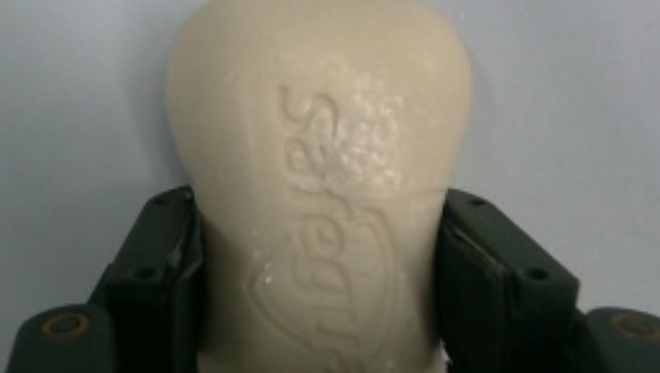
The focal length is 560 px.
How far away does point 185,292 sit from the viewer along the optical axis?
2.92 inches

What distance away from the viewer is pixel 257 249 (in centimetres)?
8.0

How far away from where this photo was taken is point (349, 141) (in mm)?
80

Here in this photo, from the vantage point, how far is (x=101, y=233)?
10.8cm

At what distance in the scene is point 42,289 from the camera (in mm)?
106

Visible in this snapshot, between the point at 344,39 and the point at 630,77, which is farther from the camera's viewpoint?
the point at 630,77

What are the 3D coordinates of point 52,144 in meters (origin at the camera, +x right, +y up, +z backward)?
(-0.055, 0.008, -0.104)

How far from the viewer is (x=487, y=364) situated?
0.077 meters

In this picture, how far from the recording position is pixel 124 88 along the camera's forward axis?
0.348 feet

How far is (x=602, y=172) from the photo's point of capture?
13.0 centimetres

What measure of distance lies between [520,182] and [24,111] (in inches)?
4.09

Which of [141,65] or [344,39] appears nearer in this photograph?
[344,39]

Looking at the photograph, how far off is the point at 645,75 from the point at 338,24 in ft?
0.273

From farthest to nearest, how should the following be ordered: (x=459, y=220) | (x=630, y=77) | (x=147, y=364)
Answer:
(x=630, y=77) → (x=459, y=220) → (x=147, y=364)

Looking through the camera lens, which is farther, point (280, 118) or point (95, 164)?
point (95, 164)

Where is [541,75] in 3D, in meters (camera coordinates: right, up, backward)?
(0.045, 0.024, -0.125)

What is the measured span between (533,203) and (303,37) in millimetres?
72

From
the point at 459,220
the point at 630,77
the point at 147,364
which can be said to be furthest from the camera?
the point at 630,77

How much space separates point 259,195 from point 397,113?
0.076 feet

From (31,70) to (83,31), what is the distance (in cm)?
1.2

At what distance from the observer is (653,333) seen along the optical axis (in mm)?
71

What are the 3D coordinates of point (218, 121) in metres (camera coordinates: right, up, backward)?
(-0.016, 0.009, -0.079)

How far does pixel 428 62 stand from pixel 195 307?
0.166 feet
